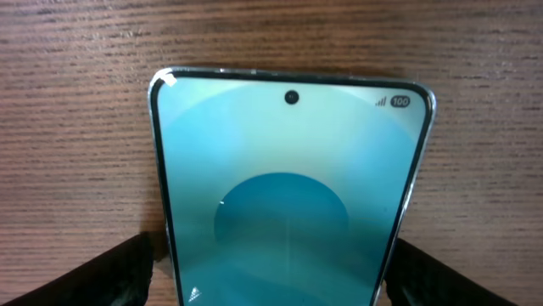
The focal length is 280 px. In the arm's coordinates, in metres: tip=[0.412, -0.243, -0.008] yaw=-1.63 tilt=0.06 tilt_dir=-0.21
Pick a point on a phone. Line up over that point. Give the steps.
Phone: at (289, 148)
Where the gripper would land: (269, 251)
Error right in the image ≈ 0.005 m
Error up in the image ≈ 0.042 m
Image right, in the arm's axes = (cos(yaw), sin(yaw)) = (cos(-1.63), sin(-1.63)) = (-0.059, -0.998)
Image up, in the arm's axes = (-sin(yaw), cos(yaw)) = (0.998, -0.059)
Move = error right * image right + error up * image up = 0.005 * (-0.059, -0.998) + 0.042 * (0.998, -0.059) = (0.042, -0.007) m
Goal = tip + move = (0.412, -0.243) + (0.042, -0.007) = (0.454, -0.250) m
Length of the move = sqrt(0.042^2 + (-0.007)^2) = 0.043 m
Lined up already (within 0.02 m)? 0.043 >= 0.02, so no
